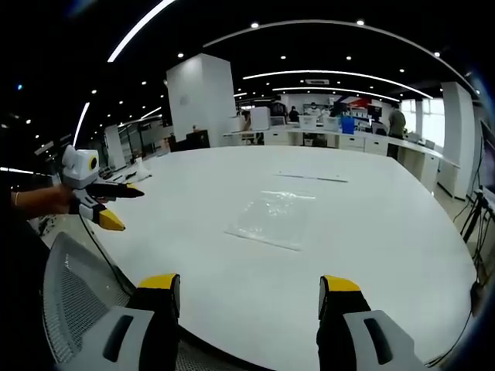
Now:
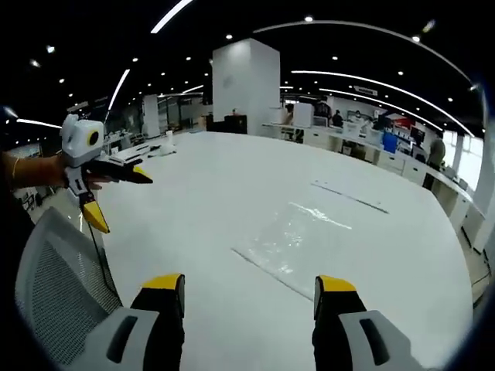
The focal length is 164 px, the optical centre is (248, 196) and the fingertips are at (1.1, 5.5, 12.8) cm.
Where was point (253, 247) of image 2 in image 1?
[242, 227]
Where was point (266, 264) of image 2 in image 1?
[257, 236]
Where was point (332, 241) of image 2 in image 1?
[303, 213]
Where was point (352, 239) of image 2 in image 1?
[321, 210]
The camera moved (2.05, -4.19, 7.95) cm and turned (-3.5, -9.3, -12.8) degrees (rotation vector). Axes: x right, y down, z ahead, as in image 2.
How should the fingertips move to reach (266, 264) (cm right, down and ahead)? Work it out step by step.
Same point in image 1: (257, 236)
Lens distortion: too large to triangulate
Depth by eye: about 24.9 cm
Right of the camera: about 2.9 cm
Down from the camera: about 11.0 cm
From the fingertips = (right, down, depth) - fingertips = (2.9, 11.0, 24.9) - (1.1, 5.5, 12.8) = (1.8, 5.5, 12.1) cm
Is that point where the fingertips would close? no
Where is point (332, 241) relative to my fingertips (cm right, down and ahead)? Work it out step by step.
Same point in image 1: (303, 213)
Lens distortion: too large to triangulate
Depth by eye: about 29.0 cm
Right of the camera: about 16.9 cm
Down from the camera: about 9.0 cm
From the fingertips = (right, down, depth) - fingertips = (16.9, 9.0, 29.0) - (1.1, 5.5, 12.8) = (15.8, 3.5, 16.2) cm
Is that point where the fingertips would close? no
